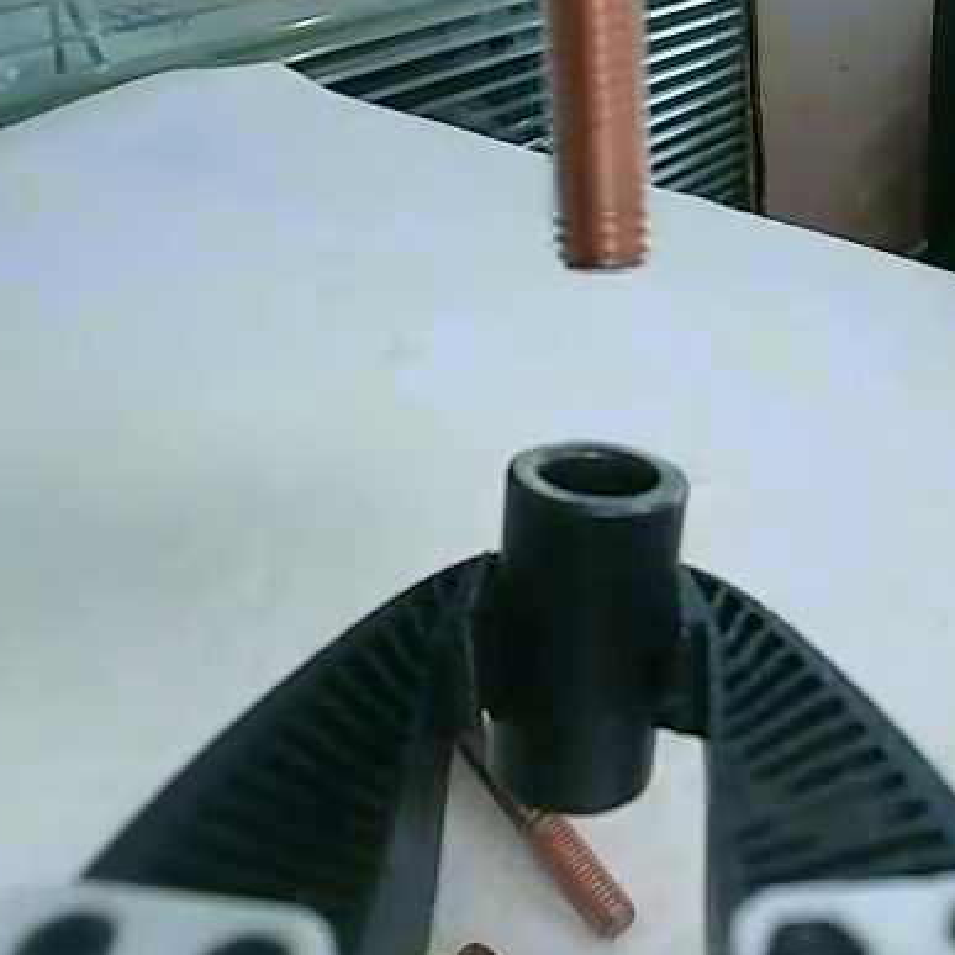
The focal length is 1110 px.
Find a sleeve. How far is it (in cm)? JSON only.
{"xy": [593, 586], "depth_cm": 11.7}
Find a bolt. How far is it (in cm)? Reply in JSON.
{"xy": [593, 53], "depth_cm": 10.3}
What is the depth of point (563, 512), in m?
0.115
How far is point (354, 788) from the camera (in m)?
0.092
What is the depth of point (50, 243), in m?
0.540
